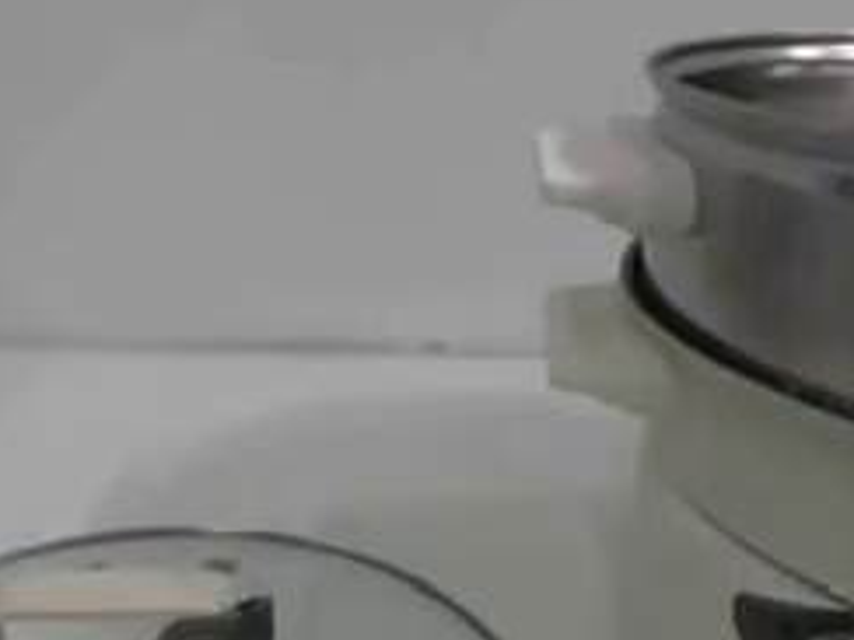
To fit around the white handle at (614, 173), the fingers should spread 1.8 in.
